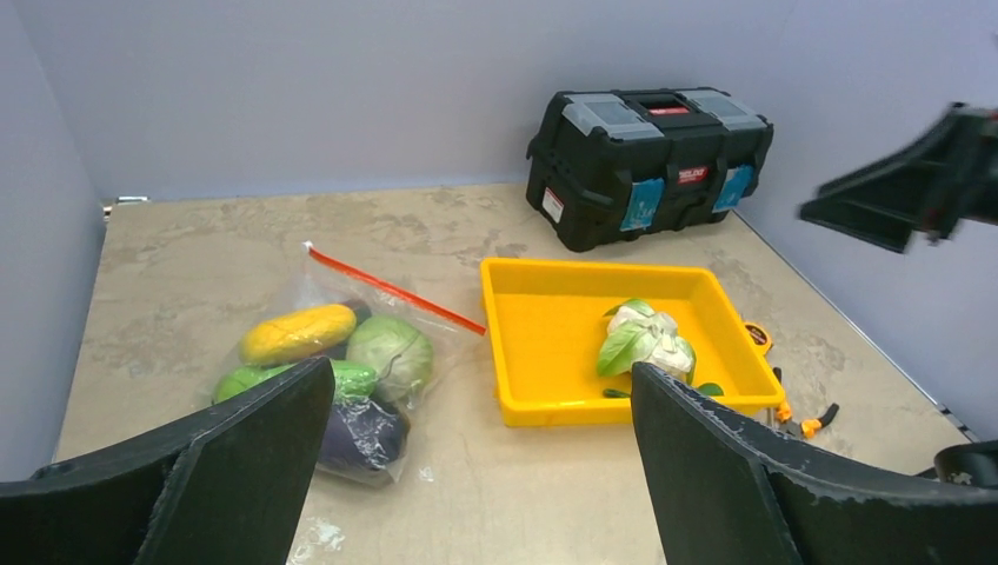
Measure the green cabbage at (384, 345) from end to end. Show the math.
Real size ≈ 9.9 cm
Opposite edges: (362, 324), (425, 386)
Size in pixels = √((425 - 362)² + (386 - 324)²) = 88 px
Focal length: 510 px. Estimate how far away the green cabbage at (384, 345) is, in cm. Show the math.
Depth = focal length · real size / size in pixels = 510 · 9.9 / 88 = 57.4 cm
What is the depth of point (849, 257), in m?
0.918
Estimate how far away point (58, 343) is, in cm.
56.1
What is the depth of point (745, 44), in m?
0.967
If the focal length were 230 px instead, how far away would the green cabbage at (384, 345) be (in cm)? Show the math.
Depth = focal length · real size / size in pixels = 230 · 9.9 / 88 = 25.9 cm
